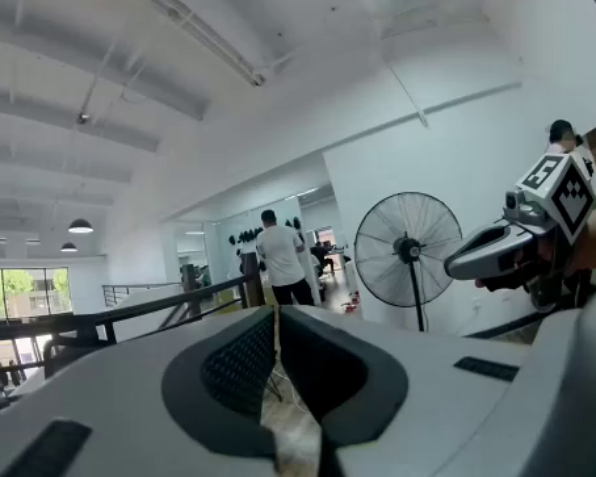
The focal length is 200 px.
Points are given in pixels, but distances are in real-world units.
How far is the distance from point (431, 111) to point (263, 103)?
1888 millimetres

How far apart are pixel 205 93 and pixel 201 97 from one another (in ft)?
0.36

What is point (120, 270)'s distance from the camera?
458.1 cm

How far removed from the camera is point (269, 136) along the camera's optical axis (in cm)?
209.3

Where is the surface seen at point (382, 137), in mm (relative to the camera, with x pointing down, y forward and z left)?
(-932, 1682, -827)

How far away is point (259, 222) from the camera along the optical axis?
4.54 metres

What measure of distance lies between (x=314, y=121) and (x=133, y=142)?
3.36m

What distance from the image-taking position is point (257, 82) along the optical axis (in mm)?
2022

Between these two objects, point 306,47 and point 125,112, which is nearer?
point 306,47

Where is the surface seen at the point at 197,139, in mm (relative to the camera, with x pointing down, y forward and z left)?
(-1537, 2627, 1570)

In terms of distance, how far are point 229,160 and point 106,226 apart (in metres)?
5.68

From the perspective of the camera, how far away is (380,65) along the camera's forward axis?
153.9cm

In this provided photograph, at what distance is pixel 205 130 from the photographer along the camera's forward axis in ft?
8.35

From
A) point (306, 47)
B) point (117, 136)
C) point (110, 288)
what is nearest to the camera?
point (306, 47)

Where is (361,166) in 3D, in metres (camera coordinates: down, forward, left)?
(-0.677, 1.797, -0.623)

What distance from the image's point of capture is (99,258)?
4.77m

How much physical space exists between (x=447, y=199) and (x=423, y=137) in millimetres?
589

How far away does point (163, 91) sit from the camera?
1869mm

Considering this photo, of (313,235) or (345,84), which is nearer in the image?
(345,84)

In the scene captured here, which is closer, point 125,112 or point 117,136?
point 125,112

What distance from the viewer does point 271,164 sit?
2103 mm

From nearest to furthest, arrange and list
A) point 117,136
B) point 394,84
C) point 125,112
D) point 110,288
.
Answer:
point 394,84, point 125,112, point 117,136, point 110,288

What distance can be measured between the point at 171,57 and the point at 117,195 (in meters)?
4.59
